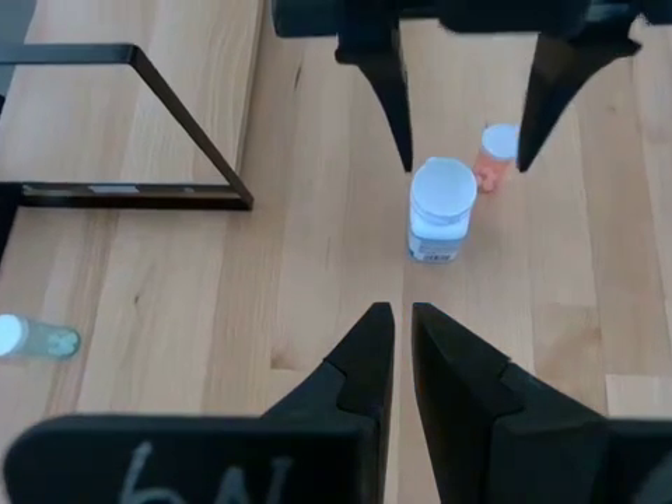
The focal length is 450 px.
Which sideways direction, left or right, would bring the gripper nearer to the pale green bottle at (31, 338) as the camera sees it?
Left

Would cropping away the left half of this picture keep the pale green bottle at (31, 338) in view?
No

